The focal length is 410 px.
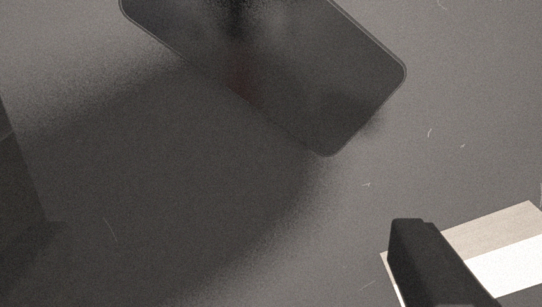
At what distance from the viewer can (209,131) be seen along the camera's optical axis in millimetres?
243

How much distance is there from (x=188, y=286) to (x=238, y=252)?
4.7 centimetres

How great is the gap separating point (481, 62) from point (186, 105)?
0.558 feet

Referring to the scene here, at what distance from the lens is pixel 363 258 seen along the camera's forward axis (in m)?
0.29

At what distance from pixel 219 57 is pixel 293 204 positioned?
0.11 m

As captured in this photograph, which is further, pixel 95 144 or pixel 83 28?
pixel 95 144

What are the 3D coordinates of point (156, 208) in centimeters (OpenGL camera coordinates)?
(-7.4, -3.6, -26.5)

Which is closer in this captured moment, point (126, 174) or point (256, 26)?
point (256, 26)

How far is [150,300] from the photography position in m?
0.30

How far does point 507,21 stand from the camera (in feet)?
0.73

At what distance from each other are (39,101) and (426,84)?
221 millimetres

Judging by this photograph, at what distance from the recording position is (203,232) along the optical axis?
276mm

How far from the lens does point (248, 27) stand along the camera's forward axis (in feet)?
0.69

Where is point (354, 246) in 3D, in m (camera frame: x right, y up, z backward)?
(0.059, -0.065, -0.287)

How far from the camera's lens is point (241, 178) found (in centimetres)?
25.8

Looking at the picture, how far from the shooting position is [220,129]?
0.24 meters

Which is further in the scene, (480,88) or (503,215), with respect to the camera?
(503,215)
